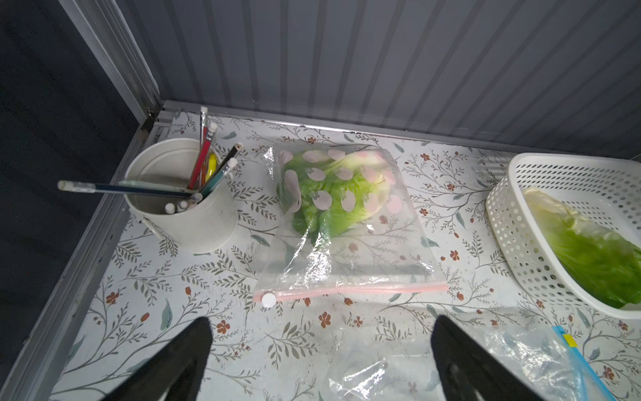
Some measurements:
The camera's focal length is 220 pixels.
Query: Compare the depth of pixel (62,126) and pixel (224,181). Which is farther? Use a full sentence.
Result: Given pixel (62,126) and pixel (224,181), the farther one from the lens is pixel (62,126).
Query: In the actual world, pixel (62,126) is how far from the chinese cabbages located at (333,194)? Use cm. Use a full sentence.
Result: In the real scene, pixel (62,126) and the chinese cabbages located at (333,194) are separated by 37.6 centimetres, point to point.
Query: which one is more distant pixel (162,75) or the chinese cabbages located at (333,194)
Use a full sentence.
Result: Out of pixel (162,75) and the chinese cabbages located at (333,194), the one further from the camera is pixel (162,75).
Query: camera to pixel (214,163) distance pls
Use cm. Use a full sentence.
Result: The distance from the camera to pixel (214,163) comes out to 26.1 centimetres.
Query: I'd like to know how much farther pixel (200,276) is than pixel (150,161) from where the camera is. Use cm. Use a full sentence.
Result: With pixel (150,161) set to zero depth, pixel (200,276) sits at 4.7 centimetres.
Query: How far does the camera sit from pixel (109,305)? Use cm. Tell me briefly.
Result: The distance between the lens and pixel (109,305) is 27.0 centimetres.
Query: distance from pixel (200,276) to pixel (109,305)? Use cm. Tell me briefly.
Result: The distance of pixel (200,276) from pixel (109,305) is about 10.1 centimetres.
